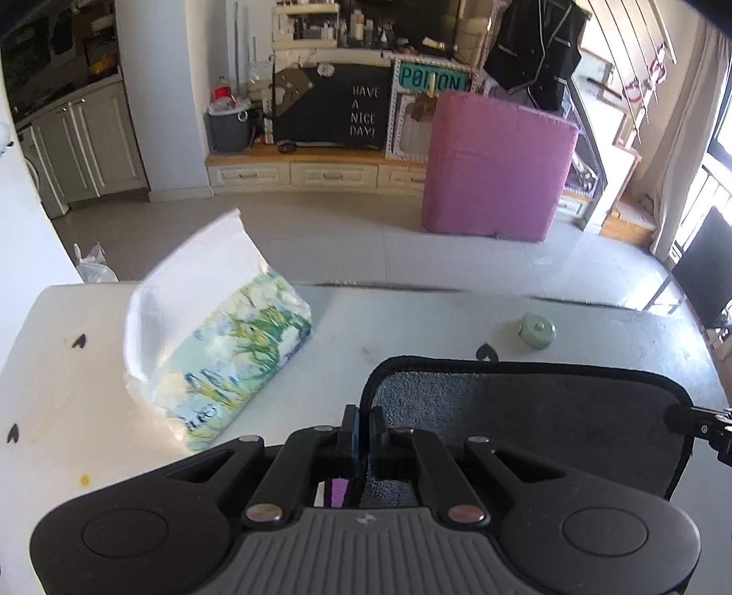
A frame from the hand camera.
Between the spot at pixel (346,463) and the spot at pixel (274,154), what's closest to the camera?
Answer: Between the spot at pixel (274,154) and the spot at pixel (346,463), the nearer to the camera turns out to be the spot at pixel (346,463).
Guess how far the spot at pixel (381,347) is from the lens. No need to be exact.
Answer: In camera coordinates, the spot at pixel (381,347) has a depth of 0.4 m.
is the spot at pixel (372,229) further away than 0.79 m from cam
Answer: yep
Depth to the spot at pixel (535,217), please. No need to be exact.
Answer: From the look of it, the spot at pixel (535,217) is 1.6 m from the camera.
